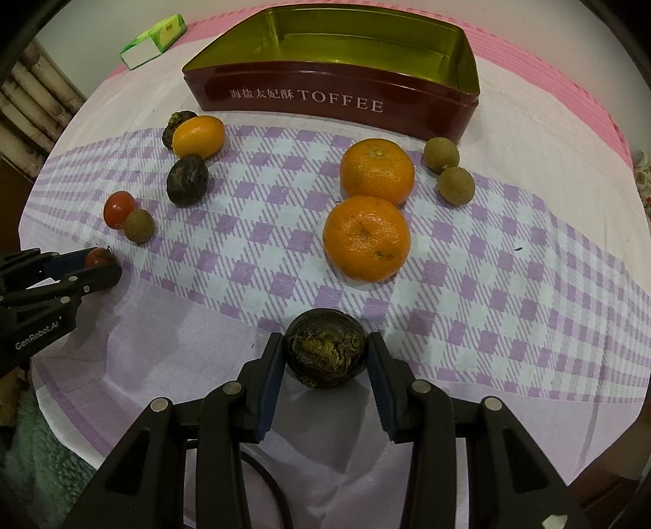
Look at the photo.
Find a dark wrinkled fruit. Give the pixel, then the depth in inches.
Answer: <324, 347>, 4.1 inches
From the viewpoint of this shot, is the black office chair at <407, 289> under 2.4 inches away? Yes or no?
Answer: No black office chair in view.
